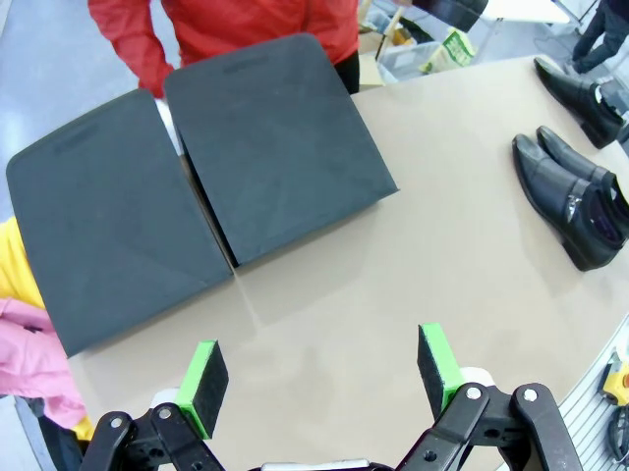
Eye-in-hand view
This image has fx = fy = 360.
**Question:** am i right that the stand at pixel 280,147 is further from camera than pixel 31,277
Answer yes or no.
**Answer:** no

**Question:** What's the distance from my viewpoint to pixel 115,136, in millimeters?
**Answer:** 352 mm

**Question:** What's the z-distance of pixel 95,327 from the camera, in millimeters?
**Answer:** 321 mm

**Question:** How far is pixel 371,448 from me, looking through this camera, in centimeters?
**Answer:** 37.3 cm

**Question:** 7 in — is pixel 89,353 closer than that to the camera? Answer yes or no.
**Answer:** no

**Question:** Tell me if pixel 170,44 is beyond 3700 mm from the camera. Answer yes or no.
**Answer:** no

